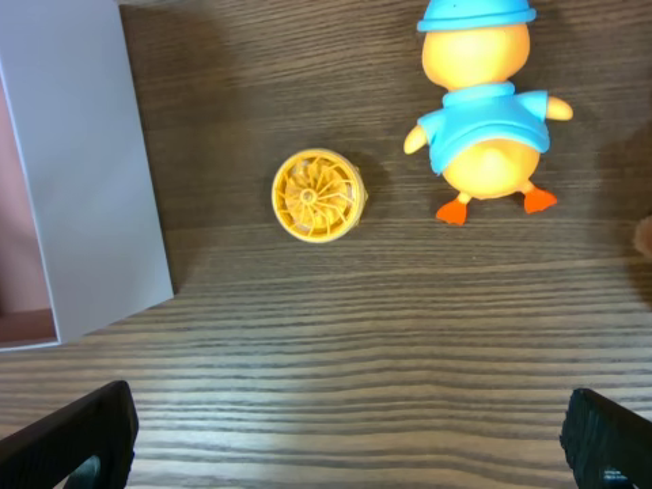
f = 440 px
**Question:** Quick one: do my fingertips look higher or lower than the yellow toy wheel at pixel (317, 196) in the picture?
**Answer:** lower

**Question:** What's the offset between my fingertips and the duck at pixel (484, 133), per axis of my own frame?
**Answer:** 0.06 m to the right, 0.03 m up and 0.13 m forward

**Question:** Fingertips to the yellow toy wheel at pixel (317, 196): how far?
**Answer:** 0.16 m

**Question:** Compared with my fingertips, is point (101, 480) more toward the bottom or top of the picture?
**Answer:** bottom

